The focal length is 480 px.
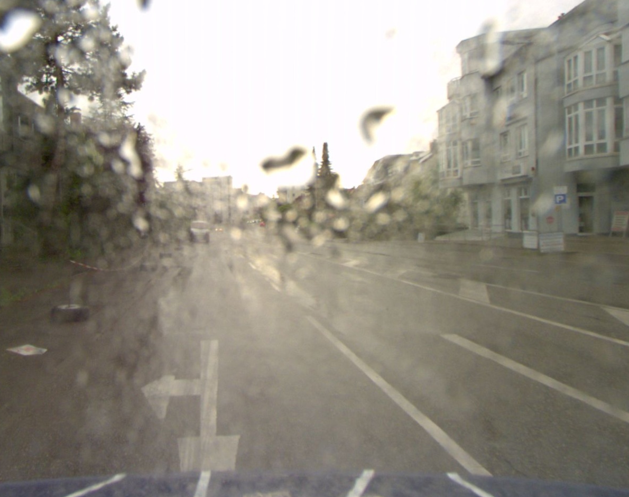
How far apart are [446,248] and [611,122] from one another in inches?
336

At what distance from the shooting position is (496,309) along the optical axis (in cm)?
941

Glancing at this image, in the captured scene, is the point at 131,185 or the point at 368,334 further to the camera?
the point at 131,185

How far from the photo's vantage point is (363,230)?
4455cm

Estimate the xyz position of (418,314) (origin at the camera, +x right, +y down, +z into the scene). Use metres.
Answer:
(1.66, 1.12, 9.00)

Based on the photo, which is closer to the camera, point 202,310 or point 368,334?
point 368,334

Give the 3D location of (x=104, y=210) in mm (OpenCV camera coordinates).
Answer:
(-10525, -1865, 22318)

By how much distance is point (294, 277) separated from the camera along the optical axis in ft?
49.0

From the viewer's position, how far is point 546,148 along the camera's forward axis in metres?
26.2

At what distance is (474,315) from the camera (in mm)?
8914

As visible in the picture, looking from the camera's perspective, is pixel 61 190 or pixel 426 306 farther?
pixel 61 190

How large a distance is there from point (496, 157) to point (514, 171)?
9.73 feet

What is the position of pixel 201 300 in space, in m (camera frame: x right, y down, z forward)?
(-2.62, 1.16, 10.63)

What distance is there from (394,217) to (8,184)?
122ft

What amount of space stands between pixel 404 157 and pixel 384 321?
73.3m

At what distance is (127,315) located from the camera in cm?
865

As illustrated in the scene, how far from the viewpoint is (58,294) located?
1097cm

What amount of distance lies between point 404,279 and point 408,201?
39.2 m

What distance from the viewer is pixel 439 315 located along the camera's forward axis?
349 inches

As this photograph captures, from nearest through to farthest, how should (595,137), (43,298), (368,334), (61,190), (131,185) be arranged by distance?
1. (368,334)
2. (43,298)
3. (61,190)
4. (595,137)
5. (131,185)

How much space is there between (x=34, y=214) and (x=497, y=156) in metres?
26.4

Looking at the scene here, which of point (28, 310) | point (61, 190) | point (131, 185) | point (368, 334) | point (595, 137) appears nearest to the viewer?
point (368, 334)

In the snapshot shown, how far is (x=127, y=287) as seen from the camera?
1231cm
